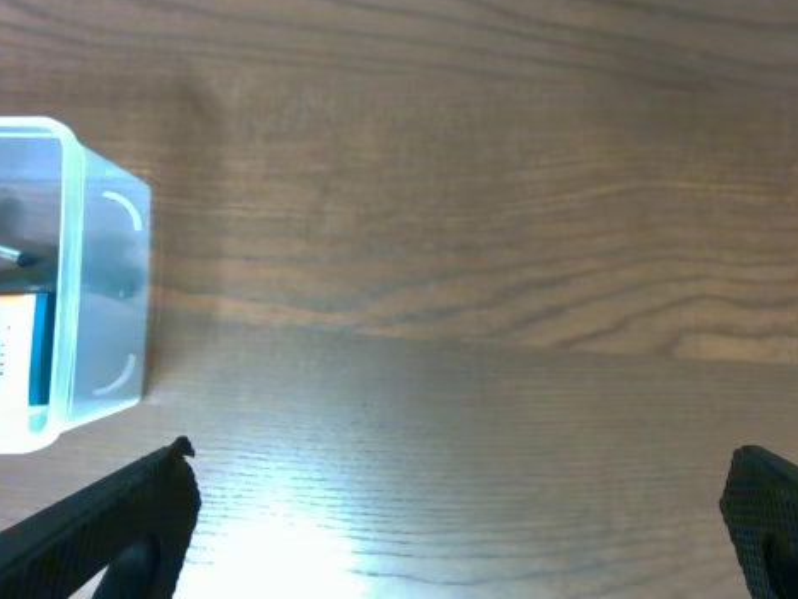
What depth would a depth sensor at the camera report for the container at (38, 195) in cm? Roughly 39.8cm.
Horizontal alignment with the container requires moving which way, left or right? My answer: left.
